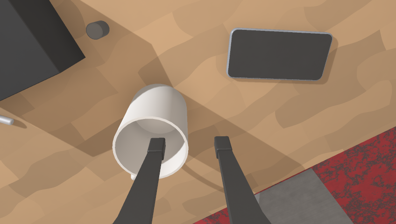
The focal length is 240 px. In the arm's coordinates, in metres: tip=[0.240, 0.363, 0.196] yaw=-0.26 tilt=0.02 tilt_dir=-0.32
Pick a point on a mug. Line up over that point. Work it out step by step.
Mug: pixel (142, 131)
Where the gripper would land: (185, 59)
Offset right in the image ~ -0.074 m
Offset up in the image ~ -0.113 m
Image right, in the arm's axes = (cos(yaw), sin(yaw)) = (cos(-0.26), sin(-0.26)) = (0.966, -0.257)
Image up, in the arm's axes = (-sin(yaw), cos(yaw)) = (0.257, 0.966)
Move = offset right * image right + offset up * image up = -0.074 * (0.966, -0.257) + (-0.113) * (0.257, 0.966) = (-0.101, -0.090) m
New position = tip + move = (0.240, 0.363) + (-0.101, -0.090) = (0.139, 0.273) m
Length of the move = sqrt((-0.101)**2 + (-0.090)**2) = 0.135 m
Lined up already (within 0.02 m)? 0.135 >= 0.02, so no
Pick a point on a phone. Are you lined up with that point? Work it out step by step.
Phone: pixel (277, 54)
Where the gripper would land: (185, 59)
Offset right in the image ~ 0.136 m
Offset up in the image ~ 0.006 m
Image right, in the arm's axes = (cos(yaw), sin(yaw)) = (cos(-0.26), sin(-0.26)) = (0.966, -0.257)
Image up, in the arm's axes = (-sin(yaw), cos(yaw)) = (0.257, 0.966)
Move = offset right * image right + offset up * image up = 0.136 * (0.966, -0.257) + 0.006 * (0.257, 0.966) = (0.133, -0.029) m
New position = tip + move = (0.240, 0.363) + (0.133, -0.029) = (0.373, 0.334) m
Length of the move = sqrt(0.133**2 + (-0.029)**2) = 0.136 m
Lined up (within 0.02 m)? 0.136 >= 0.02, so no
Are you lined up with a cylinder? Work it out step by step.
Cylinder: pixel (97, 29)
Where the gripper would land: (185, 59)
Offset right in the image ~ -0.110 m
Offset up in the image ~ 0.048 m
Image right, in the arm's axes = (cos(yaw), sin(yaw)) = (cos(-0.26), sin(-0.26)) = (0.966, -0.257)
Image up, in the arm's axes = (-sin(yaw), cos(yaw)) = (0.257, 0.966)
Move = offset right * image right + offset up * image up = -0.110 * (0.966, -0.257) + 0.048 * (0.257, 0.966) = (-0.094, 0.075) m
New position = tip + move = (0.240, 0.363) + (-0.094, 0.075) = (0.146, 0.438) m
Length of the move = sqrt((-0.094)**2 + 0.075**2) = 0.120 m
Lined up (within 0.02 m)? 0.120 >= 0.02, so no
